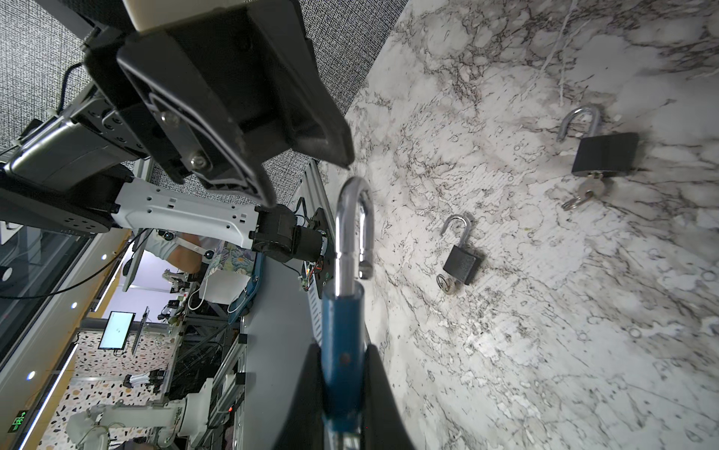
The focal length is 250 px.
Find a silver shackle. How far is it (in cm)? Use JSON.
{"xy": [355, 189], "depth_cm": 7.9}
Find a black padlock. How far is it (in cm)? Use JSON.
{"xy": [463, 263], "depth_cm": 25.4}
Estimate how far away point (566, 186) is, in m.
0.211
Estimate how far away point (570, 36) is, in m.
0.242
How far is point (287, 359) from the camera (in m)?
0.529
